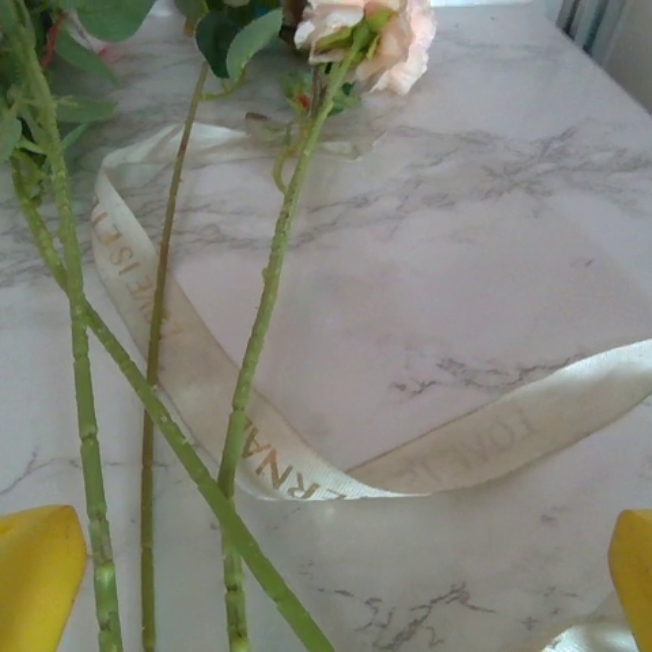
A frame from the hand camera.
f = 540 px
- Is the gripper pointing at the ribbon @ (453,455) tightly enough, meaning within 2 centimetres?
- No
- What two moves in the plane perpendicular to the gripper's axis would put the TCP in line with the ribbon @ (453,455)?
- Shift 3.4 centimetres to the right and 3.7 centimetres down.
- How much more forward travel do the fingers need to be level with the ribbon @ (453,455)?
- The ribbon @ (453,455): 7.0 centimetres.
